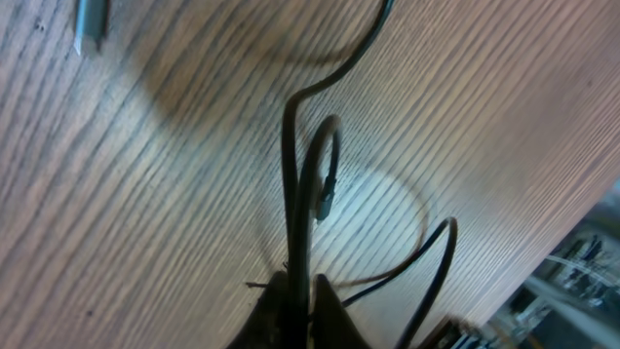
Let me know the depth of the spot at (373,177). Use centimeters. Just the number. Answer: 22.5
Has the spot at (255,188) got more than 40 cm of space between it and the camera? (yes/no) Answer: no
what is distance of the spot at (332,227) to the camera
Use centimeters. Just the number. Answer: 23.3
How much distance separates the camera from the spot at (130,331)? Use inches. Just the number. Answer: 8.4
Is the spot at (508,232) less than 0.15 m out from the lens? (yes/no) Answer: no
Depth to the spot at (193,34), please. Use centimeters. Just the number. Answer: 15.4
